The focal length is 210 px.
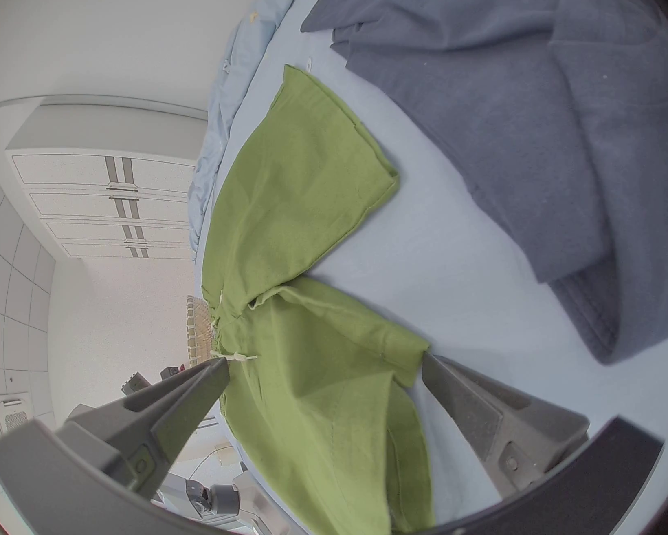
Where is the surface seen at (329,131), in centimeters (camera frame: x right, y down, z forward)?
(-0.2, -10.3, 14.4)

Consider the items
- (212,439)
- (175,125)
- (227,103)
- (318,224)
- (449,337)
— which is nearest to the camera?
(449,337)

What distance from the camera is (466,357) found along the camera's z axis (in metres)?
0.079

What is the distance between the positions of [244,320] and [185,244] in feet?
7.195

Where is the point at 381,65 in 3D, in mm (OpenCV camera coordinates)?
(34, -132, 103)

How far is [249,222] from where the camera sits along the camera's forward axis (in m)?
0.200

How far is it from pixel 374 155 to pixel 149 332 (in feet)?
10.489

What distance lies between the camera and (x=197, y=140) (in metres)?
1.130

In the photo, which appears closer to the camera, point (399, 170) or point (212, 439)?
point (399, 170)

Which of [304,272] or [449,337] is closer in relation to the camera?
[449,337]

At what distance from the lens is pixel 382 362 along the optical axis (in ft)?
0.353

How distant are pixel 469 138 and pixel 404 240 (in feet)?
0.183

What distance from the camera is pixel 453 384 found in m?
0.067

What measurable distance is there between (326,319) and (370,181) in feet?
0.282

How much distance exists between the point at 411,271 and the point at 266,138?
0.219m

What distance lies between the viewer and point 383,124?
111mm

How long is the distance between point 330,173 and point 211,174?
71.4 cm

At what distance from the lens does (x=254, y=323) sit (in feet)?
0.811

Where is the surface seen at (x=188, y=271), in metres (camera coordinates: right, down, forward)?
(-1.795, 0.070, 2.277)

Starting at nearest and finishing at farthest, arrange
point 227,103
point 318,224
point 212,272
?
1. point 318,224
2. point 212,272
3. point 227,103

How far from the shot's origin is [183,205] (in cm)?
140.0

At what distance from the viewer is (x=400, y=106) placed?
10.0 cm

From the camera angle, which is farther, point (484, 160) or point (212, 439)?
point (212, 439)
